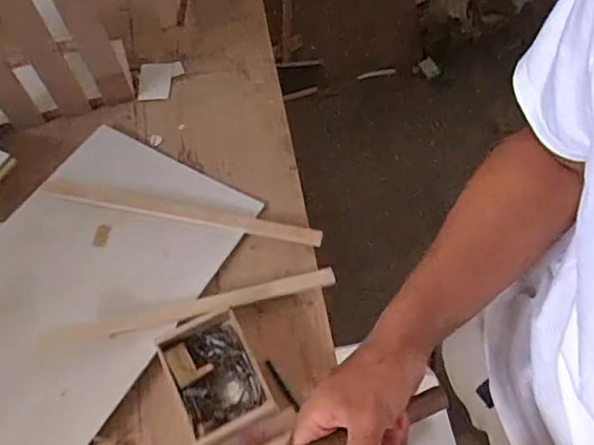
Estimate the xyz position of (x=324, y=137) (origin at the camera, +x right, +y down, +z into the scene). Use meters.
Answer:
(0.095, -0.299, 1.886)

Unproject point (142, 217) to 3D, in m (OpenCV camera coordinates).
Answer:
(-0.227, -0.007, 0.791)

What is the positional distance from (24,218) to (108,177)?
0.130 meters

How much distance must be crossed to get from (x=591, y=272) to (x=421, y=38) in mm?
1585

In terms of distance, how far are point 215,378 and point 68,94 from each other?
0.539 meters

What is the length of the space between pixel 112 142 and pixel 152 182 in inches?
4.21

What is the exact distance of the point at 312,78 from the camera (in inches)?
69.36

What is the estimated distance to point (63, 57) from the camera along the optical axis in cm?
85.2

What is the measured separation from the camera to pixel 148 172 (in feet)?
2.737

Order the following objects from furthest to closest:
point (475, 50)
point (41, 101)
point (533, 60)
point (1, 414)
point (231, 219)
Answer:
point (475, 50)
point (41, 101)
point (231, 219)
point (1, 414)
point (533, 60)

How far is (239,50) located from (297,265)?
44.9 centimetres

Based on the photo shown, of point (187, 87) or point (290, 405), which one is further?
point (187, 87)

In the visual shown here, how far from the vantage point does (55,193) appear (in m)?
0.792

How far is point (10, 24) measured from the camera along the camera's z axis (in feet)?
2.603

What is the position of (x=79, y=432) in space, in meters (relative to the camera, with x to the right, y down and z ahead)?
(-0.262, 0.253, 0.652)

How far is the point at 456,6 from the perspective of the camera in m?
1.704

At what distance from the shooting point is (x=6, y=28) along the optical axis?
0.797 meters

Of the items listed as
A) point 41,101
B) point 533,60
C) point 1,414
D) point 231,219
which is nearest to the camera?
point 533,60

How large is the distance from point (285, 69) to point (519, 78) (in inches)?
51.43

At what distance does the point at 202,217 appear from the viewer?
0.793 m

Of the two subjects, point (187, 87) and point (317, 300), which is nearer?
point (317, 300)

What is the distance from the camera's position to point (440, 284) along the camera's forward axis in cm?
44.0
